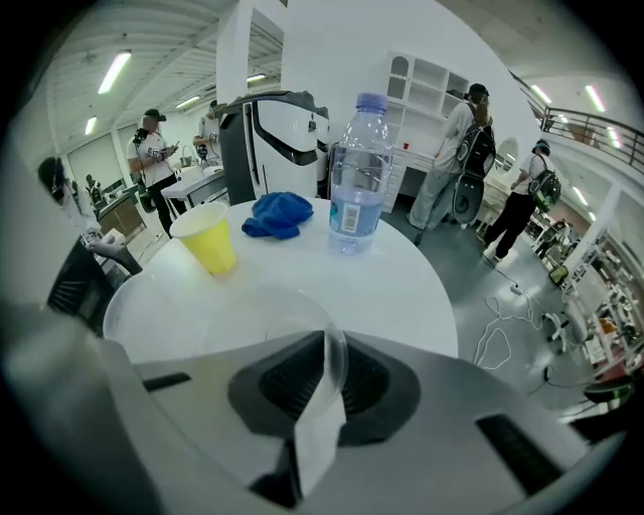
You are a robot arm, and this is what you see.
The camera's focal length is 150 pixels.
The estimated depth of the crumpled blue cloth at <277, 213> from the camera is 22.3 cm.
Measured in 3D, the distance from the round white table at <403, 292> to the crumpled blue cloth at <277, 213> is 21.0 cm.
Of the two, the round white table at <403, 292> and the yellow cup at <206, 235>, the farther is the round white table.
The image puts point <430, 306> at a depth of 16.1 cm.
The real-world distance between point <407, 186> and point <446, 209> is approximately 85.5 cm.
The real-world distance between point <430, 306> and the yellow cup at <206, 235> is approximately 26.4 cm.
